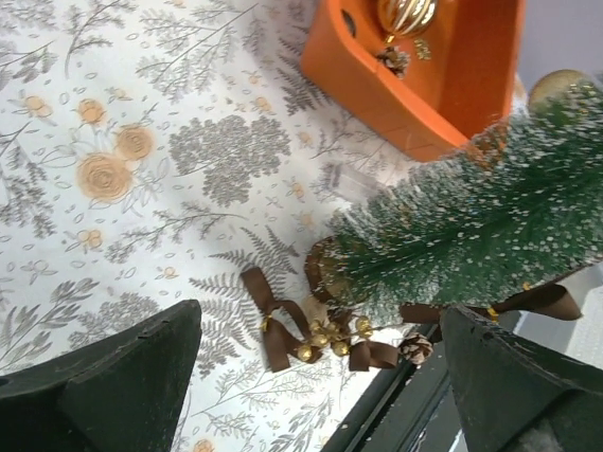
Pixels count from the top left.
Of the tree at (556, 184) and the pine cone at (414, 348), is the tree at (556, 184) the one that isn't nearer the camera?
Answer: no
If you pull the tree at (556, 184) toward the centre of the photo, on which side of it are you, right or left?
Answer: left
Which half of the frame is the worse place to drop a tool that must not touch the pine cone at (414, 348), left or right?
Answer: right
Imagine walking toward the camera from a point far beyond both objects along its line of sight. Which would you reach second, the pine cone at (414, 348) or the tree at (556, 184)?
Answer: the tree
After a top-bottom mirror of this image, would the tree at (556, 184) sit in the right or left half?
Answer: right
